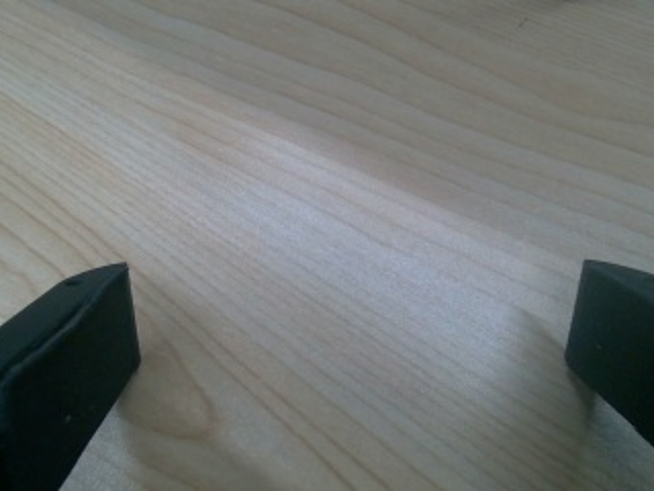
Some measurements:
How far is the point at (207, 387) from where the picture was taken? ~123 millimetres
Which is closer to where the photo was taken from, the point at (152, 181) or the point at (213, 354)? The point at (213, 354)
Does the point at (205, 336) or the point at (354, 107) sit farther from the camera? The point at (354, 107)
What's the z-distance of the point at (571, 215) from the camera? ~155 millimetres
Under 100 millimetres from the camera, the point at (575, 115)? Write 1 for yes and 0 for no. 0
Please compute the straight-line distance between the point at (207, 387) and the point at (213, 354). ~9 millimetres
